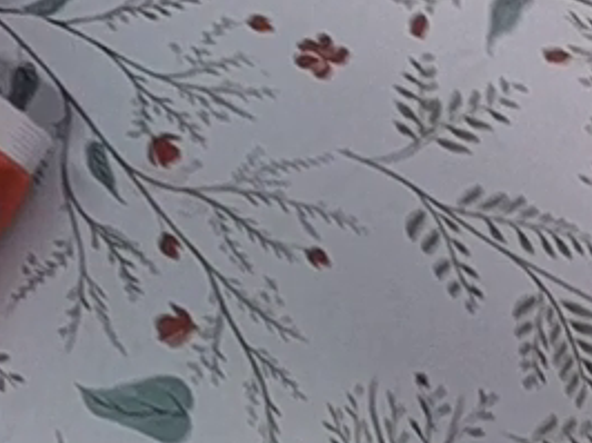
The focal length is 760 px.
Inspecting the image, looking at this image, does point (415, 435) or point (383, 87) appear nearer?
point (415, 435)

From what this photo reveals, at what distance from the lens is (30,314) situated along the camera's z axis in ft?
0.711

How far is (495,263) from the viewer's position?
22.9cm

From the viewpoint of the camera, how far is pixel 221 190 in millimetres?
231

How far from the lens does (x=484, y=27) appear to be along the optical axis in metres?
0.255

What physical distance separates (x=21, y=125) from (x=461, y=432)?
0.161 metres

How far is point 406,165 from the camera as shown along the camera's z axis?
0.778ft

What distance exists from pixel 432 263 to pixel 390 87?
0.060 m

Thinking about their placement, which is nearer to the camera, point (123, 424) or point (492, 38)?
point (123, 424)

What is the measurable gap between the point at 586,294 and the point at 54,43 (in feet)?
0.635

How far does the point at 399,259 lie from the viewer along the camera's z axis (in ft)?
0.747

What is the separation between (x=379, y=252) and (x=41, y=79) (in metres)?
0.125

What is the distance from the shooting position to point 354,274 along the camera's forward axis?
0.740 ft

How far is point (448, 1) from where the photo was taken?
25.8cm

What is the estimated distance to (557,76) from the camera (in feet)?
0.823

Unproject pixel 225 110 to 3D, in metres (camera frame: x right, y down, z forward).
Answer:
(-0.022, -0.036, 0.240)

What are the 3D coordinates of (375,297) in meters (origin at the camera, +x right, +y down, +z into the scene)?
(0.023, 0.022, 0.224)

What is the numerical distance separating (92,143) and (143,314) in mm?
58

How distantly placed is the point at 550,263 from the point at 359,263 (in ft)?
0.201

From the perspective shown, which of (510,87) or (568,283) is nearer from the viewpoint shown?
(568,283)

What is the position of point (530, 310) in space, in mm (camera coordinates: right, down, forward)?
(72, 27, 225)
